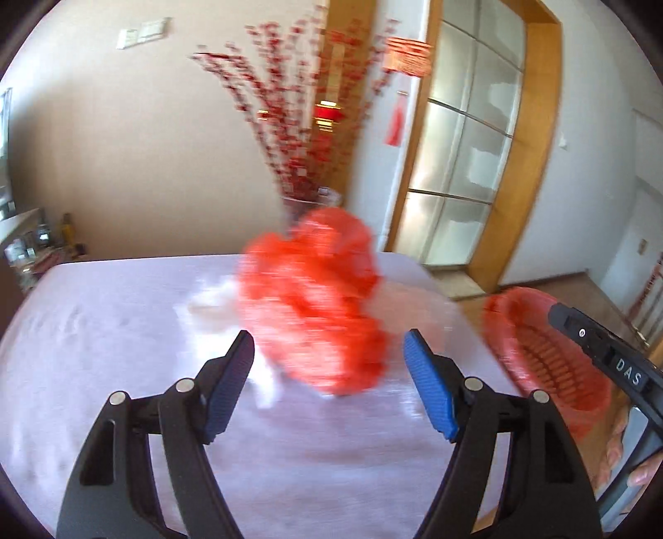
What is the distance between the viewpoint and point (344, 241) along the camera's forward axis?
0.743ft

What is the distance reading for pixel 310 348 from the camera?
0.538 ft

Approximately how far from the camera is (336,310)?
0.17m

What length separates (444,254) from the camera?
162.5 centimetres

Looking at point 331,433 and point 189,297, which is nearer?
point 331,433

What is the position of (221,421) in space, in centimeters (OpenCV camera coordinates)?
(-3.5, 4.9, 6.7)

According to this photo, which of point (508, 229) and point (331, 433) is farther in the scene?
point (508, 229)

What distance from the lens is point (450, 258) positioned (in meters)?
1.67

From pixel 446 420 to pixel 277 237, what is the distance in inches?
7.19

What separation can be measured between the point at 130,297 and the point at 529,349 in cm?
70.8

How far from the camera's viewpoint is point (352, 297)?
7.17 inches

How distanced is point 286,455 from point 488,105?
1.70 meters

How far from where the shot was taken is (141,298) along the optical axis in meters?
0.26

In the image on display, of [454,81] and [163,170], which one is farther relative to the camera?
[454,81]

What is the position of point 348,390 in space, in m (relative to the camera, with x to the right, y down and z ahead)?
(0.014, 0.087, 0.171)

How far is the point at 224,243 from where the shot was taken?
0.88 meters

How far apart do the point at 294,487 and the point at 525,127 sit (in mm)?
1852

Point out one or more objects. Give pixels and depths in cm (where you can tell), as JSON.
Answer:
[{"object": "crumpled red plastic bag", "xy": [314, 306], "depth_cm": 17.2}, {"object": "branch vase", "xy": [307, 207]}, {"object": "basket", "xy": [542, 357]}, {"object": "table", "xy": [124, 315], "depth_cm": 22.7}, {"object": "desk", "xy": [103, 332]}]
